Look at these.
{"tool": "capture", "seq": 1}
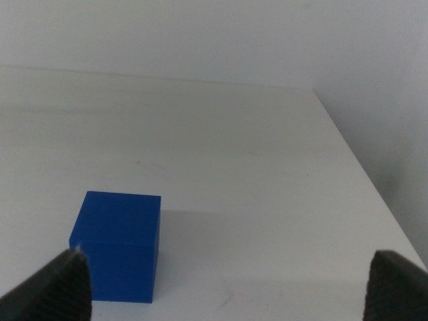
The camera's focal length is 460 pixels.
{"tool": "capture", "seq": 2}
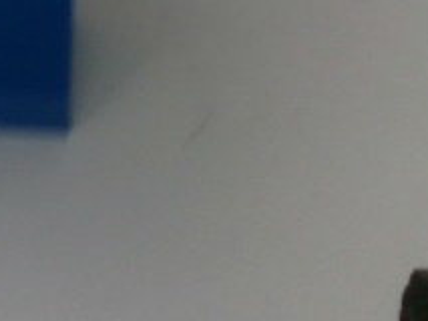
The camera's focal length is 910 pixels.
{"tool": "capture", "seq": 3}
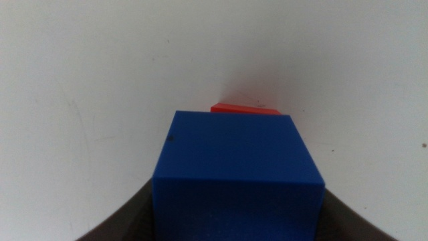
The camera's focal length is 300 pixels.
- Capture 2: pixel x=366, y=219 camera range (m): 0.345
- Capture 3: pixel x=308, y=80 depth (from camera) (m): 0.240
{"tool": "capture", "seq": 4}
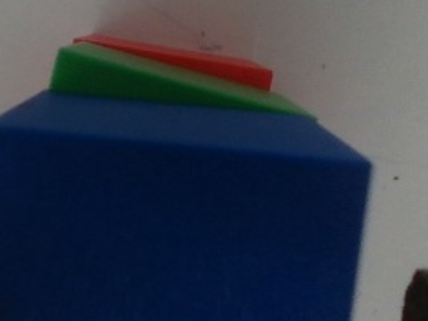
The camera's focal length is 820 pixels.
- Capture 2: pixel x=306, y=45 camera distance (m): 0.361
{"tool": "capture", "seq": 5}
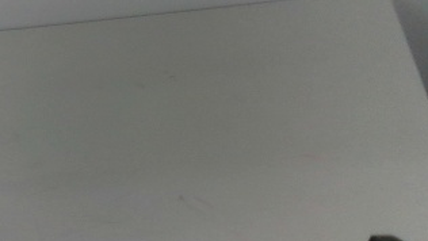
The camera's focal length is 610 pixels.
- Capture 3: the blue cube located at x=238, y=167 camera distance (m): 0.107
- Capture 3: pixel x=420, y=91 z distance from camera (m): 0.233
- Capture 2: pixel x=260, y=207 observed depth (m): 0.340
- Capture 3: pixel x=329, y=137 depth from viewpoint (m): 0.242
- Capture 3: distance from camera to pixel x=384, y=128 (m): 0.238
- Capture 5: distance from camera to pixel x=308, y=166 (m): 0.550
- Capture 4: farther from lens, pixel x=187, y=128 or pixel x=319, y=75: pixel x=319, y=75
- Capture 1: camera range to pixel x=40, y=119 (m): 0.504
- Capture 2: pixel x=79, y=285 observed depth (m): 0.322
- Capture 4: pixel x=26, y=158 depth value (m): 0.131
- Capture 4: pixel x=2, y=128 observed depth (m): 0.132
